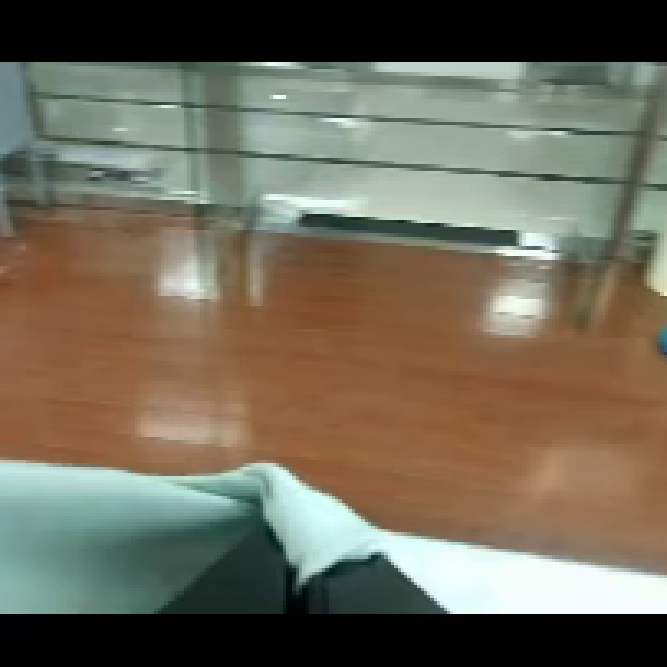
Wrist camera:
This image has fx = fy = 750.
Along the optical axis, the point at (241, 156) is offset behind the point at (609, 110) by 0.19 m.
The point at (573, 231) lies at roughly 1.38 m from the camera.
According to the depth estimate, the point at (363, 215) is 1.45 m from the camera.
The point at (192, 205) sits 1.51 m from the camera.
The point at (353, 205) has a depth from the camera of 1.45 m.
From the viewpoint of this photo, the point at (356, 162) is 1.41 m away.
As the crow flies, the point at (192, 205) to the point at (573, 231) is 0.72 m.
